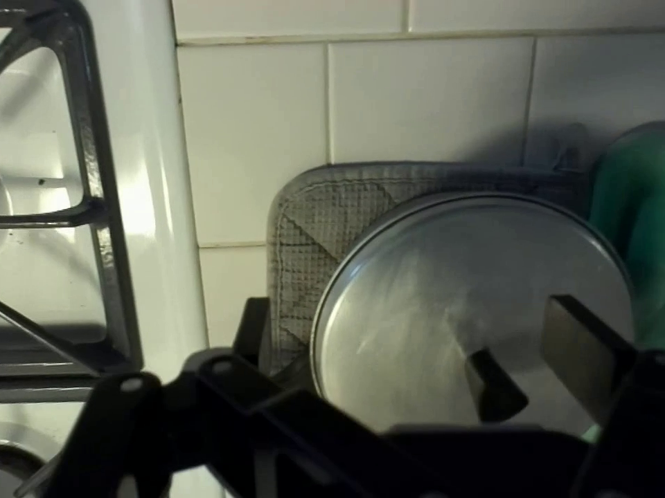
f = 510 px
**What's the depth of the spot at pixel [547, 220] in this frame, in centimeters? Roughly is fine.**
23 cm

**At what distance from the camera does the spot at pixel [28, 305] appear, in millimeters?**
353 mm

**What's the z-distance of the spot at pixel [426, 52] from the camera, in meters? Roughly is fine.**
0.28 m

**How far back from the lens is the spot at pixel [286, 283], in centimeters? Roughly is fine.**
31 cm

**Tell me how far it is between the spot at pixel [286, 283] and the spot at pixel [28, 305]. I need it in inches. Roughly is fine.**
8 in

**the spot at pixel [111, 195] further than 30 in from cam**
no

